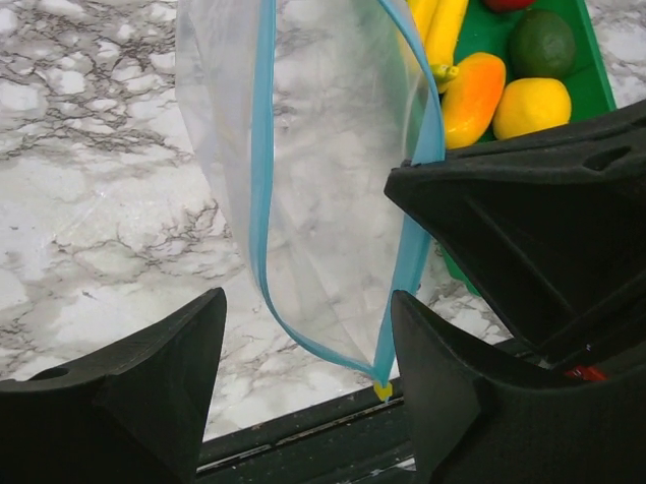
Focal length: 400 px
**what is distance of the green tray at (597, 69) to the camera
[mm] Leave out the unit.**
435

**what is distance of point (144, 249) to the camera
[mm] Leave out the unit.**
376

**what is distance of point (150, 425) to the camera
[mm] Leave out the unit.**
83

